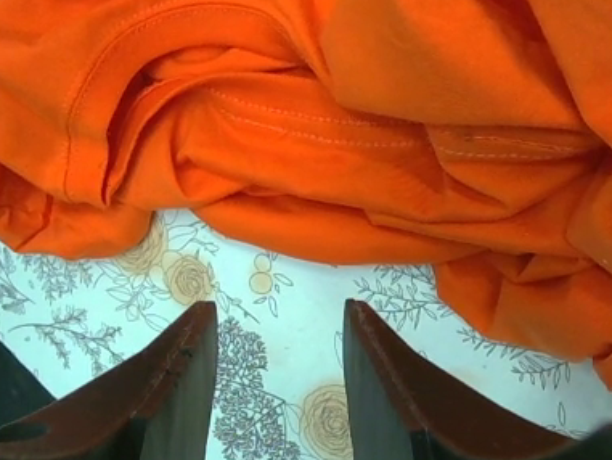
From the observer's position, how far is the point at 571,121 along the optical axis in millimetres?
182

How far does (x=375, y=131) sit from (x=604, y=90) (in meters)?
0.105

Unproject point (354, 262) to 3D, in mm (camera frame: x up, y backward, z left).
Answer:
(-15, -279, -21)

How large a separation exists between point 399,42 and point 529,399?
0.163m

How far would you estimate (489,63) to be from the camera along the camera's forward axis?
0.184 m

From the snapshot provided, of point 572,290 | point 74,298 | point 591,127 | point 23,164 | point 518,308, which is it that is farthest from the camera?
point 74,298

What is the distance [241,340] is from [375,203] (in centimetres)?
11.2

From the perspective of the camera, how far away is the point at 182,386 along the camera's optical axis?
98 millimetres

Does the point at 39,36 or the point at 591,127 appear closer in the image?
the point at 591,127

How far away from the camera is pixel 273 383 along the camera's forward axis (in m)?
0.314

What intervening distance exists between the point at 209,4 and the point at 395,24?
0.124 m

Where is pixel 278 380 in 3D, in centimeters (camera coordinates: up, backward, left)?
(-7.5, -31.3, 1.4)

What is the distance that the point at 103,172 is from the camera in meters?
0.297

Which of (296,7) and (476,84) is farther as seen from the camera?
(296,7)

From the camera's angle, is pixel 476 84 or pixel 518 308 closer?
pixel 476 84

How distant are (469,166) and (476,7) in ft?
0.181

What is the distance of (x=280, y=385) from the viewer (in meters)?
0.313

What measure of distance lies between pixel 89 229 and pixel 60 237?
21 mm

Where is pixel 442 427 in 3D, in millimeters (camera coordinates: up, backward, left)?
(-24, -76, -16)

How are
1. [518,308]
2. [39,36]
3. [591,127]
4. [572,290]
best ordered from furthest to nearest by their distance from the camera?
1. [39,36]
2. [518,308]
3. [572,290]
4. [591,127]

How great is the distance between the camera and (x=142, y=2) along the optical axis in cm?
28.3

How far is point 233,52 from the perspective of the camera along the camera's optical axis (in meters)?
0.288

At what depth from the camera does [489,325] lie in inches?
10.49
